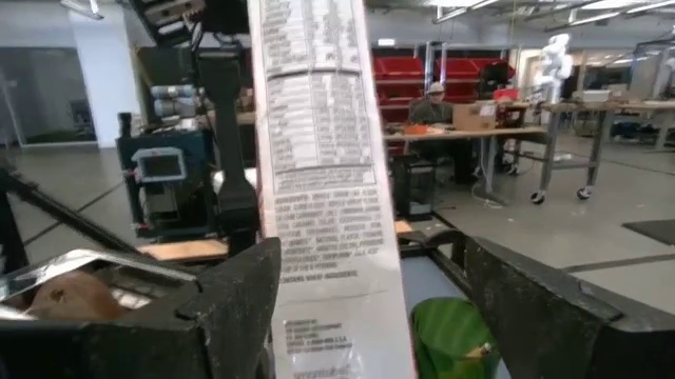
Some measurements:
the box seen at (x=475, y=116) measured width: 23.5 cm.
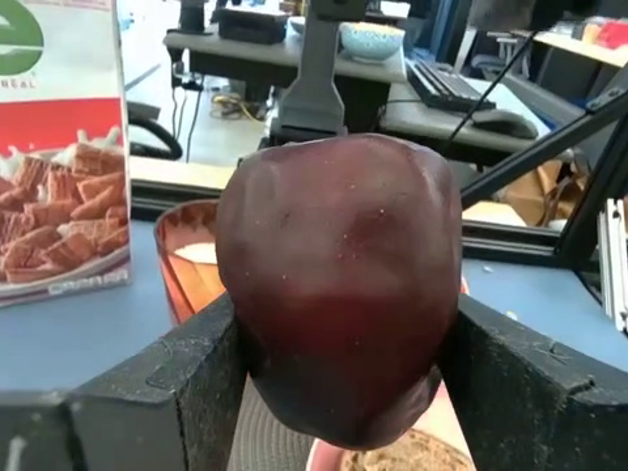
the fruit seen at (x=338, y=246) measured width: 4.9 cm.
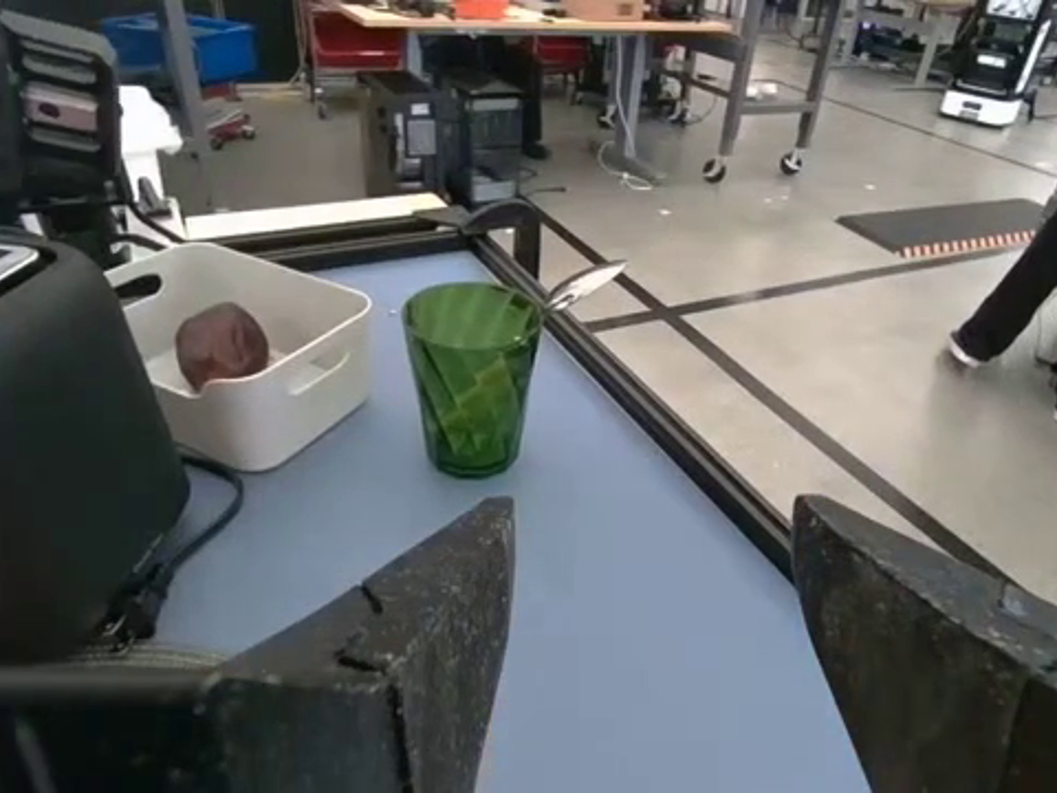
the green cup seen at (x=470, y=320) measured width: 7.1 cm.
